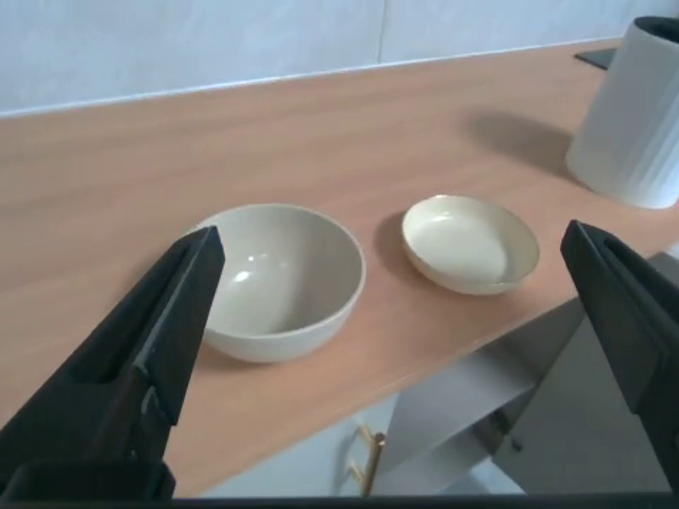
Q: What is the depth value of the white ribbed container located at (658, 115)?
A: 0.47 m
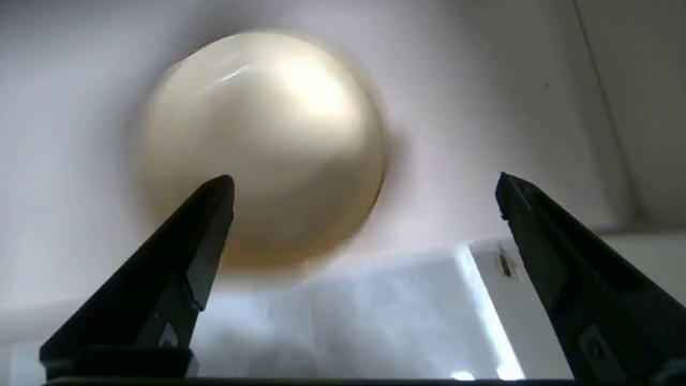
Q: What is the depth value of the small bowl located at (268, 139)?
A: 0.20 m
